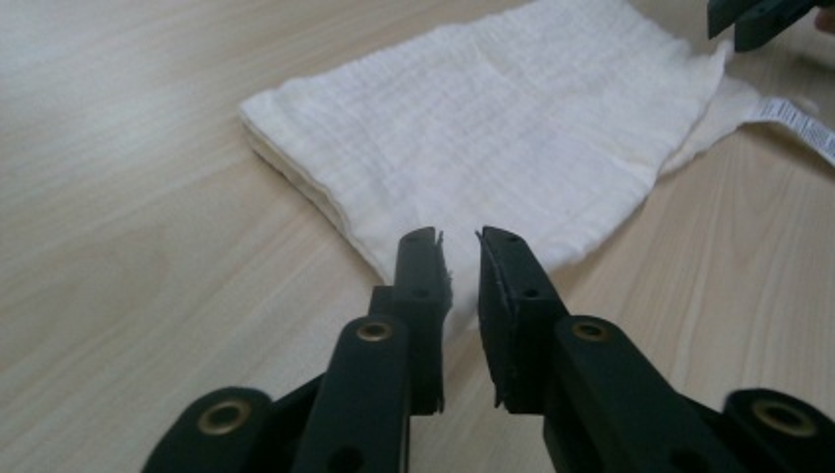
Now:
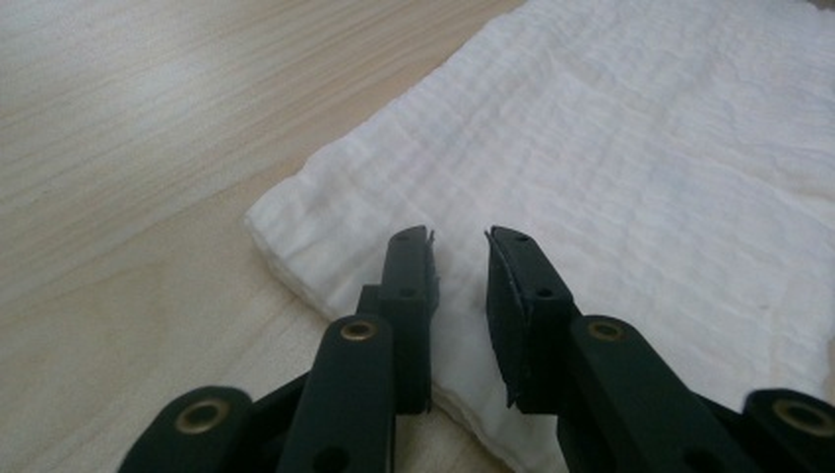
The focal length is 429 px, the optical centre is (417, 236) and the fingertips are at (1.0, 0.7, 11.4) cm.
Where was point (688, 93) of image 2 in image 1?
[577, 95]
